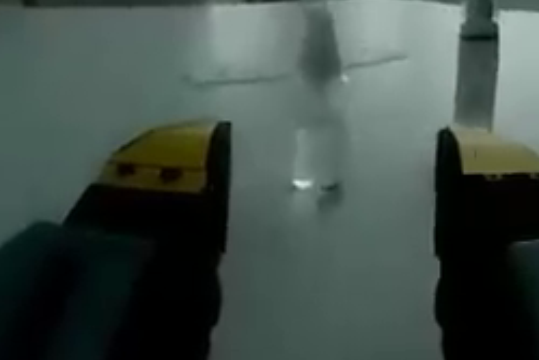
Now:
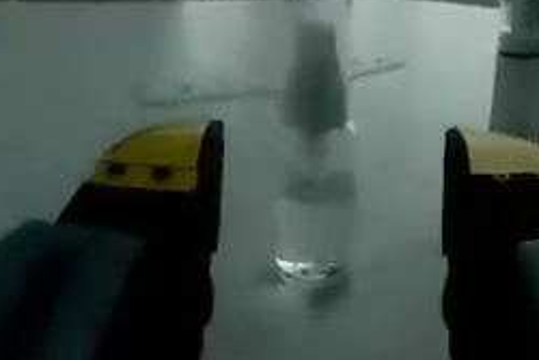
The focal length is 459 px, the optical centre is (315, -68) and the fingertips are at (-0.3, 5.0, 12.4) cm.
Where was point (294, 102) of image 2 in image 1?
[302, 98]
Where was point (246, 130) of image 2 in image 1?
[256, 129]
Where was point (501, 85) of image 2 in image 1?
[462, 71]
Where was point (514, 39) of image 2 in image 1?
[470, 28]
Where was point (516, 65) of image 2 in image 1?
[472, 51]
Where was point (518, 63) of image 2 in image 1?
[473, 49]
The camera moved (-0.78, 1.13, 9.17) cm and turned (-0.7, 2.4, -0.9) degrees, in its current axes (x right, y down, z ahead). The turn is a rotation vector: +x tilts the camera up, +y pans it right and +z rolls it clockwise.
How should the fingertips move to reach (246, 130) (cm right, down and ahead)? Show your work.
In image 1: (256, 129)
Lens distortion: too large to triangulate
Estimated depth ~ 31.4 cm
Right of the camera ~ -5.1 cm
Down from the camera ~ 14.6 cm
Offset = (right, down, depth) - fingertips = (-5.1, 14.6, 31.4) - (-0.3, 5.0, 12.4) = (-4.8, 9.6, 19.0) cm
Between the fingers? no
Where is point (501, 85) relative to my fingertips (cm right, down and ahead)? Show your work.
In image 1: (462, 71)
Lens distortion: too large to triangulate
Estimated depth ~ 22.0 cm
Right of the camera ~ 9.9 cm
Down from the camera ~ 8.1 cm
Offset = (right, down, depth) - fingertips = (9.9, 8.1, 22.0) - (-0.3, 5.0, 12.4) = (10.2, 3.1, 9.6) cm
Between the fingers? no
